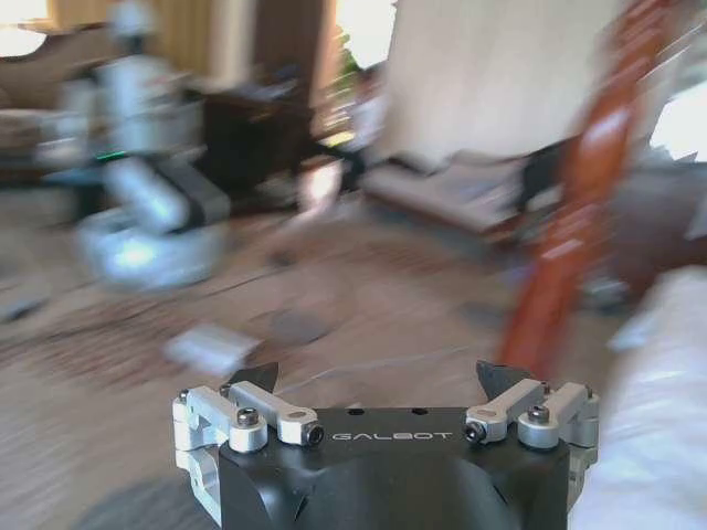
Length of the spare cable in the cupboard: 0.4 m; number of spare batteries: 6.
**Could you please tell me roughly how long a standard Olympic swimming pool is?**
50 metres

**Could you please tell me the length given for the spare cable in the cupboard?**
The spare cable's length is given as 0.4 m.

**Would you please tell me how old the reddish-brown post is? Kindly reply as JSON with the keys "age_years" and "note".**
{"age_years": null, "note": "The post's age can't be told from the photo."}

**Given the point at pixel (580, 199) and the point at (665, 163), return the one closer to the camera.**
The point at pixel (580, 199)

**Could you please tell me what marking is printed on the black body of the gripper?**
The black body is marked with the word "GALBOT" in light, stylised capital letters.

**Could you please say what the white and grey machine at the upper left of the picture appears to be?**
A robot

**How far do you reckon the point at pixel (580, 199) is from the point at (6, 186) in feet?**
10.5 feet

